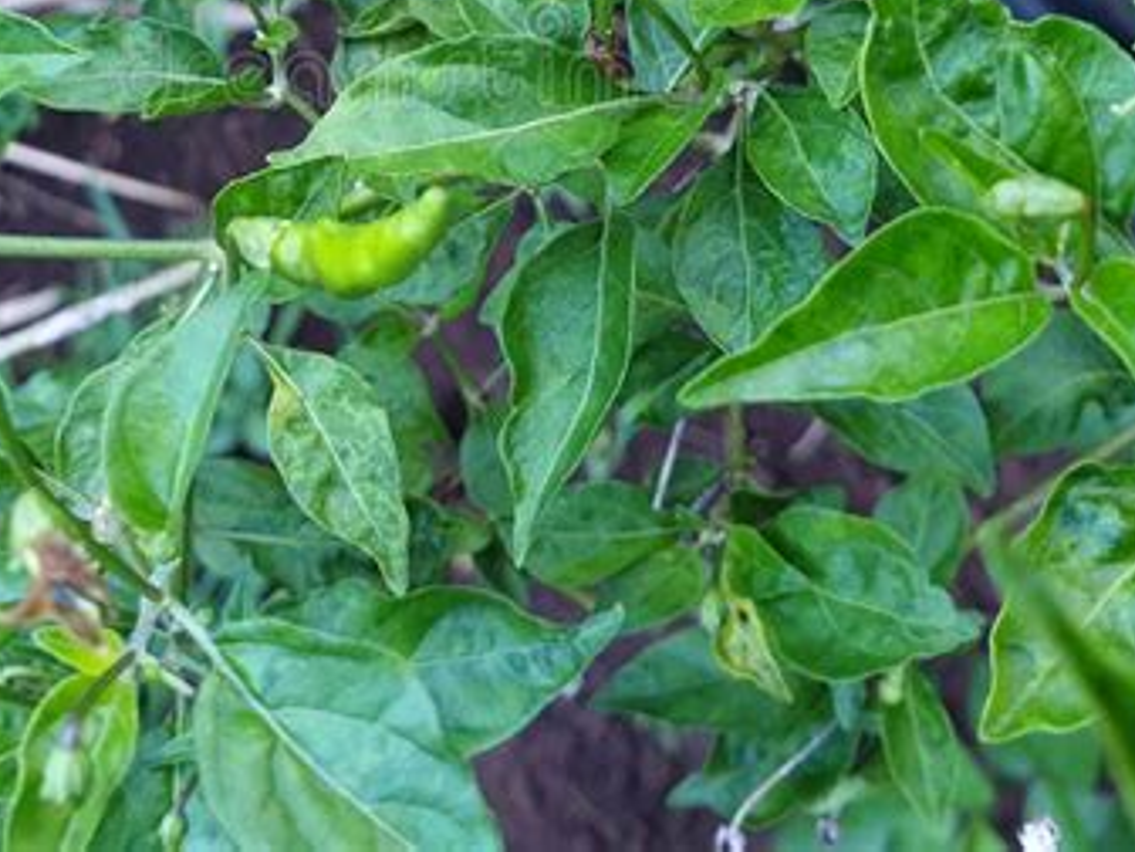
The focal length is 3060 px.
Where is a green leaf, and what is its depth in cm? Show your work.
Location: (890, 319)
Edges: (684, 404), (1031, 265)
Apparent span = sqrt((1031 - 684)**2 + (404 - 265)**2) = 374 px
Physical span ~ 4.2 cm
Distance = focal length * physical span / apparent span = 3060 * 4.2 / 374 = 34.4 cm
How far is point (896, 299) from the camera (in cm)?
34.6
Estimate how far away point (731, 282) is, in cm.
40.7
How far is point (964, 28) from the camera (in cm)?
35.5
